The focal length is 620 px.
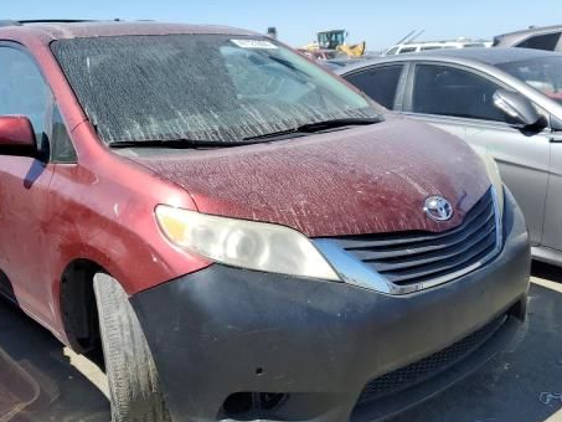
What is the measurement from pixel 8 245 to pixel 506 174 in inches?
120

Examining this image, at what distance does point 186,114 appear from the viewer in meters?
2.74

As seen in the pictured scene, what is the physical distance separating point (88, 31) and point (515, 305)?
2.38 m

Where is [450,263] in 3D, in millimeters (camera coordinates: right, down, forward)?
(611, 191, 2278)

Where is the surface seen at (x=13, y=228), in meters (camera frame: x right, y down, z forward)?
(-1.29, 0.09, 2.94)

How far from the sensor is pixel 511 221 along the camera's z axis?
2700 mm

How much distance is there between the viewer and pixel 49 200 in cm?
260

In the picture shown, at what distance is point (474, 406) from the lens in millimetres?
2793

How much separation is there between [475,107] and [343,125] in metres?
1.80

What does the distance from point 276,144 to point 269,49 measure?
1.21 meters

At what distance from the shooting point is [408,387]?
7.52ft

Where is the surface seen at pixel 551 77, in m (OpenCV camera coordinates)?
(1.88, -0.93, 4.49)

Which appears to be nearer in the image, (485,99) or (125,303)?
(125,303)

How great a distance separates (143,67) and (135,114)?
15.4 inches

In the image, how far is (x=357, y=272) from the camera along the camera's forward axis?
2055 mm

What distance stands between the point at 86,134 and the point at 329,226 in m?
1.10

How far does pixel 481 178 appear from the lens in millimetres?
2732

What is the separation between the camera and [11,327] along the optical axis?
151 inches

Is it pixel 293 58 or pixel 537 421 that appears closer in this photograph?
pixel 537 421

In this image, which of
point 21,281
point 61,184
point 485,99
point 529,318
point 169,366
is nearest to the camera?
point 169,366

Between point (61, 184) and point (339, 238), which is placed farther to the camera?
point (61, 184)

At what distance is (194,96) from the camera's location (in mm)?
2875

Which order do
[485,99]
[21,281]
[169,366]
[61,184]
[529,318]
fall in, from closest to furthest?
[169,366], [61,184], [21,281], [529,318], [485,99]
